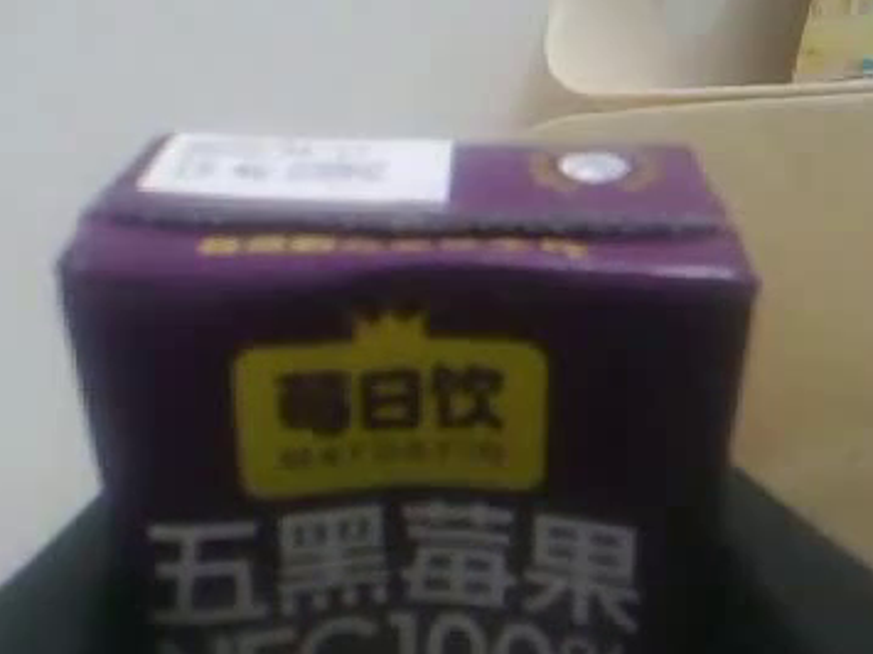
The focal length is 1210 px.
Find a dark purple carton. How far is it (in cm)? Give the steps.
Location: (409, 384)
Endpoints: (116, 517), (714, 517)
Apparent size = 714 - 116 = 598 px
Actual size ≈ 4.5 cm
Distance from the camera = focal length * actual size / apparent size = 1210 * 4.5 / 598 = 9.1 cm
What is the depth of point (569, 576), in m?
0.094
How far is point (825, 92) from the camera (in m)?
0.236
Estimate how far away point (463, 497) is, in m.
0.091
